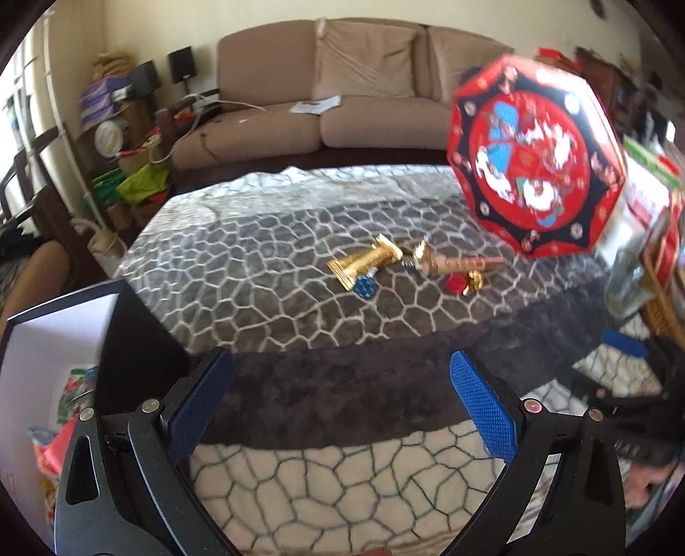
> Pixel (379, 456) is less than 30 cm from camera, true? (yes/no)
Yes.
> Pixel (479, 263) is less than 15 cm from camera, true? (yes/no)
No.
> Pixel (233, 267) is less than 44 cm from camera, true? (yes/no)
Yes.
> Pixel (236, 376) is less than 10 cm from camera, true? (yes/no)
No.
